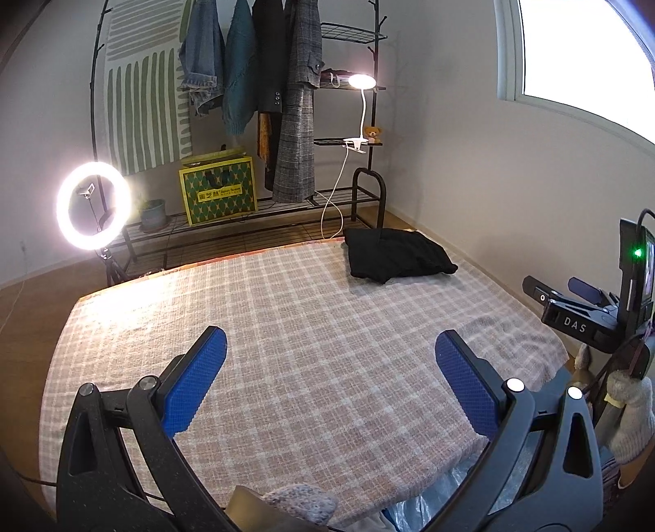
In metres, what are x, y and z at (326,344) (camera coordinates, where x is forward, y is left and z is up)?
(0.489, 0.002, -0.164)

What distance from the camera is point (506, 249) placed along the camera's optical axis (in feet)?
3.502

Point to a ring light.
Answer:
(94, 205)

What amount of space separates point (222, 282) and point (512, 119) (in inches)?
56.81

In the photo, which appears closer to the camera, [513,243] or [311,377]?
[311,377]

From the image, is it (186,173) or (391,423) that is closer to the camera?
(391,423)

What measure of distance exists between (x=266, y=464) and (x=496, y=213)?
1.406m

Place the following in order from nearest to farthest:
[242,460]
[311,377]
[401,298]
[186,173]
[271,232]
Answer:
[242,460] < [311,377] < [401,298] < [186,173] < [271,232]

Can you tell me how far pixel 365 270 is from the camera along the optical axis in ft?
2.114

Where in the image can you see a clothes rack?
(369, 198)

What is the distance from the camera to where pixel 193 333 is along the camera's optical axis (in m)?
0.478

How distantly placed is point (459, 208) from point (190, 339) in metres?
1.506

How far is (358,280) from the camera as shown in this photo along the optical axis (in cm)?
65.1

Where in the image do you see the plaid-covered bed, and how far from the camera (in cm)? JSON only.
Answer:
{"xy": [287, 327], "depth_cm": 51.9}

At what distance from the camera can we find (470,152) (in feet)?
3.876

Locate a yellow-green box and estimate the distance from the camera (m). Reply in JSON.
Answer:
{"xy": [219, 190], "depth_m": 1.120}

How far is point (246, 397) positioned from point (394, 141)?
1.883 metres

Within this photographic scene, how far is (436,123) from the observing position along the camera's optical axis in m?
1.322

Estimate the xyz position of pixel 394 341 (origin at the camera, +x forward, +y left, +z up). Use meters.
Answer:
(0.499, -0.138, -0.165)

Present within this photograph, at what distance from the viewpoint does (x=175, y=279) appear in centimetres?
62.1

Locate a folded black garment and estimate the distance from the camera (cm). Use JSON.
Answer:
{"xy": [395, 256], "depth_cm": 66.9}

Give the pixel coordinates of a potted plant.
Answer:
[152, 213]

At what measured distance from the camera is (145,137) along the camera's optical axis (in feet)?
2.978
